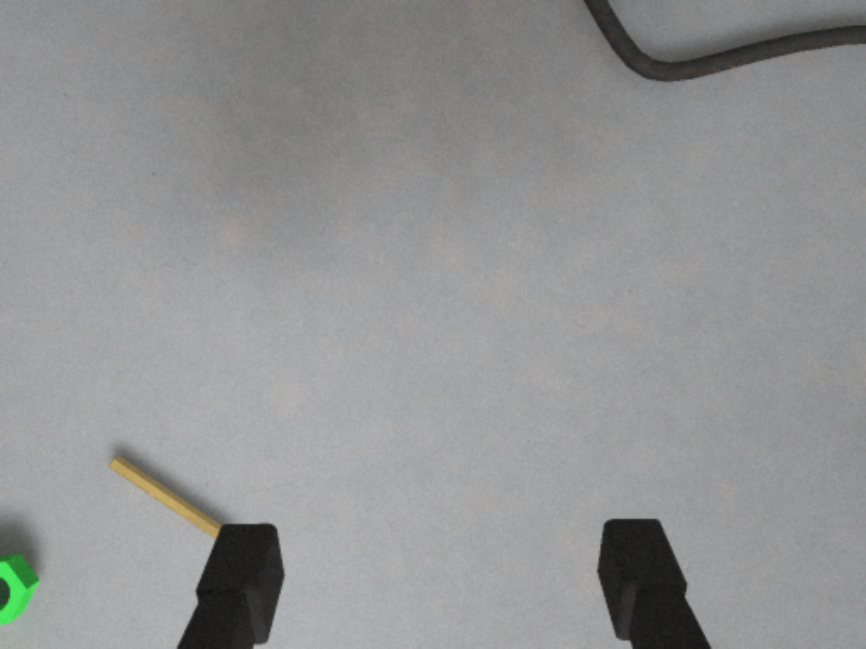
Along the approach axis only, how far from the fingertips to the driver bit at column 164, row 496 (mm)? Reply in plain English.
The axial distance from the jaws to the driver bit at column 164, row 496 is 51 mm.

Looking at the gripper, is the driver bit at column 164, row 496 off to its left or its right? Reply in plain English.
The driver bit at column 164, row 496 lies to the gripper's left.

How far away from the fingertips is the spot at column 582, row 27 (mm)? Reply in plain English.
The gap between the jaw tips and the spot at column 582, row 27 is about 184 mm.

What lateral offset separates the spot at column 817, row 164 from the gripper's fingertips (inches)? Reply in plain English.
Measured sideways from the fingers, the position of the spot at column 817, row 164 is 5.5 in right.

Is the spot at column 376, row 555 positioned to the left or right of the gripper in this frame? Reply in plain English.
The spot at column 376, row 555 is positioned to the gripper's left.

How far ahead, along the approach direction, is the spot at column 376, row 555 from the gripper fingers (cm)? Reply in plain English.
The approach depth from the fingertips to the spot at column 376, row 555 is about 5.2 cm.

